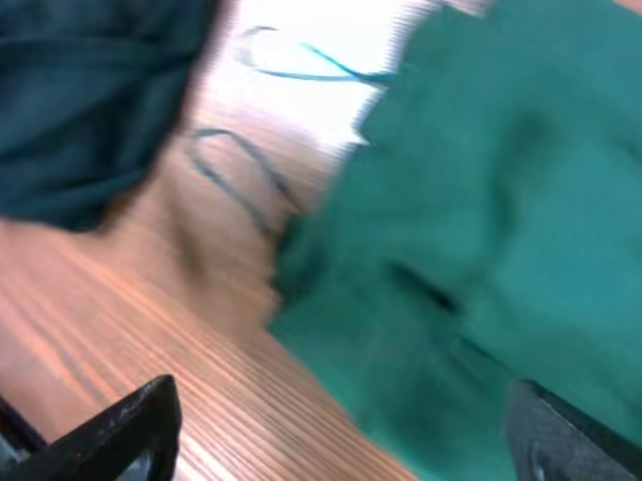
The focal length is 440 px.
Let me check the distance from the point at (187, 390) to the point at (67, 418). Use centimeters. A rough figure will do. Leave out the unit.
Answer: 18
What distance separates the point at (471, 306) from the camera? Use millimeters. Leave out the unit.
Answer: 209
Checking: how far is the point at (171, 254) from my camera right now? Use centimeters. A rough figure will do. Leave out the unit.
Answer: 33
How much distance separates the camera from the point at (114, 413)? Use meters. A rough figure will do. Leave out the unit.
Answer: 0.07
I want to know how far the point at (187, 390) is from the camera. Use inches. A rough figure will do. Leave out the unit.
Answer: 13
